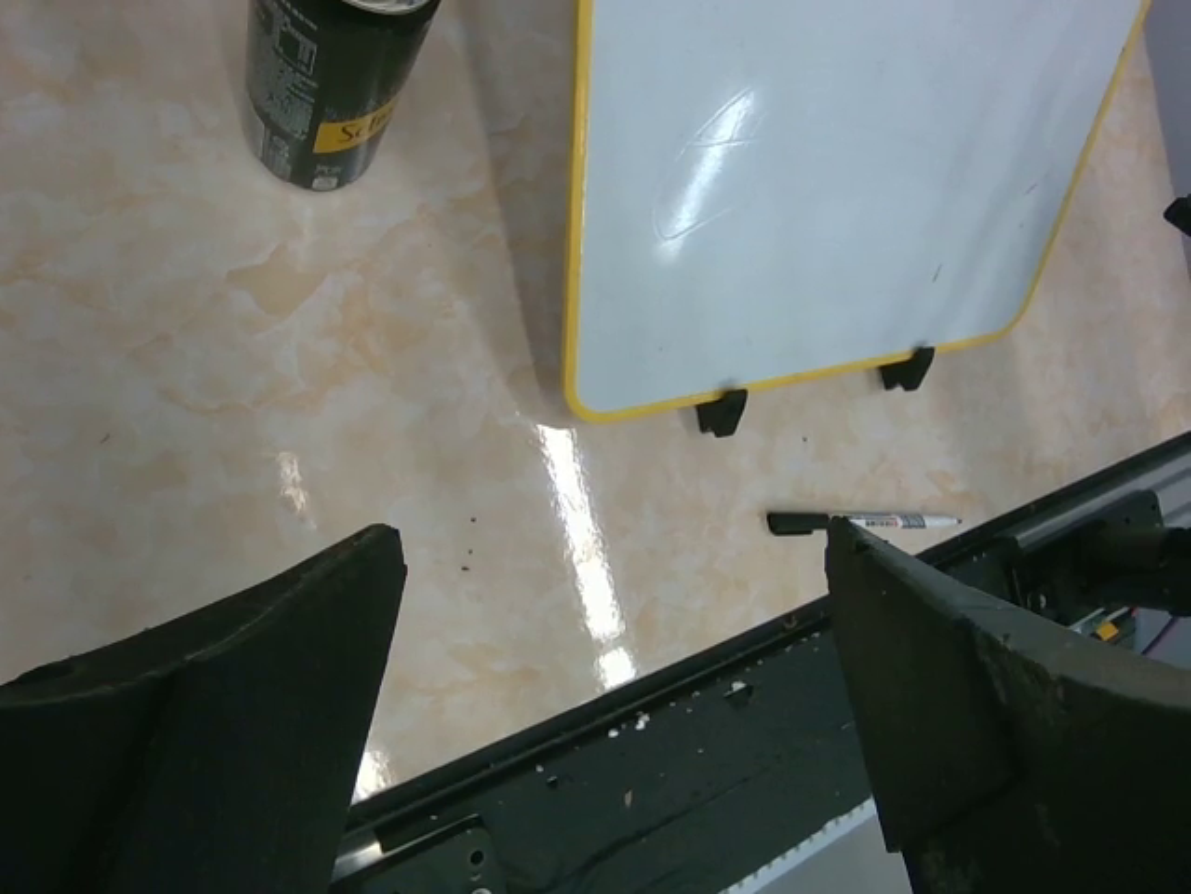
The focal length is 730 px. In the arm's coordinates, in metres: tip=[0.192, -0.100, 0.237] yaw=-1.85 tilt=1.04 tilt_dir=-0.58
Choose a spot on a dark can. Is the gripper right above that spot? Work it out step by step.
Dark can: pixel (328, 60)
Spot straight below the gripper: (409, 528)
Error right in the image ≈ -0.051 m
Error up in the image ≈ 0.154 m
Image right, in the arm's axes = (cos(yaw), sin(yaw)) = (cos(-1.85), sin(-1.85)) = (-0.276, -0.961)
Image up, in the arm's axes = (-sin(yaw), cos(yaw)) = (0.961, -0.276)
Move = error right · image right + error up · image up = -0.051 · (-0.276, -0.961) + 0.154 · (0.961, -0.276) = (0.162, 0.007) m
Goal = tip + move = (0.192, -0.100) + (0.162, 0.007) = (0.354, -0.093) m
Length of the move = √(0.162² + 0.007²) = 0.162 m
Lined up (within 0.02 m)? 0.162 ≥ 0.02, so no
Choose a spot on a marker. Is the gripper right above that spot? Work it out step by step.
Marker: pixel (784, 522)
Spot straight below the gripper: (409, 528)
Error right in the image ≈ 0.224 m
Error up in the image ≈ 0.001 m
Image right, in the arm's axes = (cos(yaw), sin(yaw)) = (cos(-1.85), sin(-1.85)) = (-0.276, -0.961)
Image up, in the arm's axes = (-sin(yaw), cos(yaw)) = (0.961, -0.276)
Move = error right · image right + error up · image up = 0.224 · (-0.276, -0.961) + 0.001 · (0.961, -0.276) = (-0.061, -0.216) m
Goal = tip + move = (0.192, -0.100) + (-0.061, -0.216) = (0.131, -0.316) m
Length of the move = √((-0.061)² + (-0.216)²) = 0.224 m
Lined up (within 0.02 m)? 0.224 ≥ 0.02, so no
